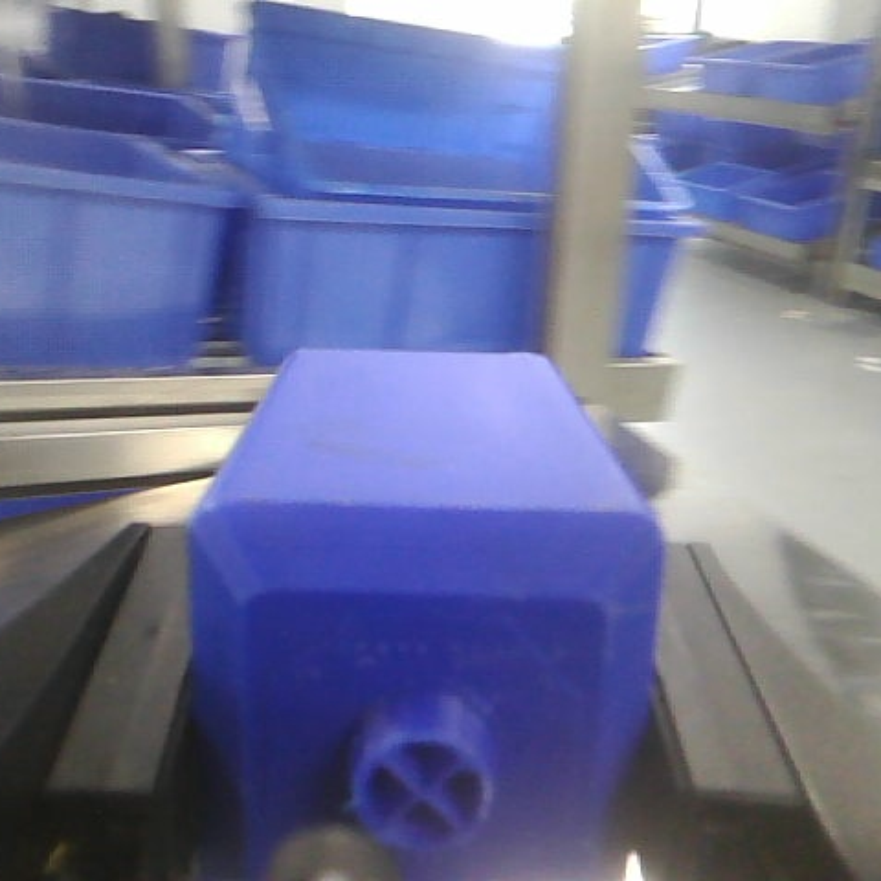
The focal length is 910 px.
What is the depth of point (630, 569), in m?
0.08
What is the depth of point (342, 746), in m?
0.08
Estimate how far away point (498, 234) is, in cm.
83.4
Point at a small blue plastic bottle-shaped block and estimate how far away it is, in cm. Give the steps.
Pixel: (426, 549)
Endpoints: (194, 613), (655, 619)
Apparent size = √((655 − 194)² + (619 − 613)²) = 461 px
Real size ≈ 4.1 cm
Depth = focal length × real size / apparent size = 910 × 4.1 / 461 = 8.1 cm
